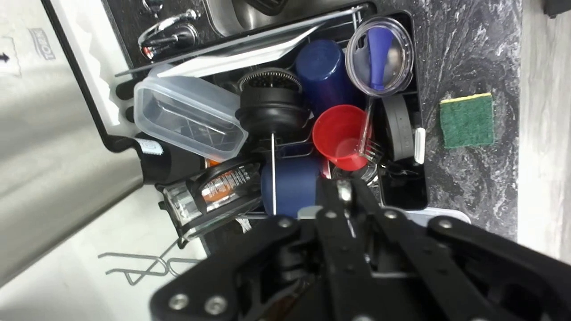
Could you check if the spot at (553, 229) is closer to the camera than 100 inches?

Yes

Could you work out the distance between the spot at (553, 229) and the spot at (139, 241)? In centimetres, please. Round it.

166 centimetres

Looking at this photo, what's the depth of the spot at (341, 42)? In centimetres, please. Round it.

41 centimetres

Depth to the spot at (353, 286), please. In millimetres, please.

81 millimetres

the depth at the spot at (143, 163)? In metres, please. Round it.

0.37 metres

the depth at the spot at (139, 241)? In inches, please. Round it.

23 inches

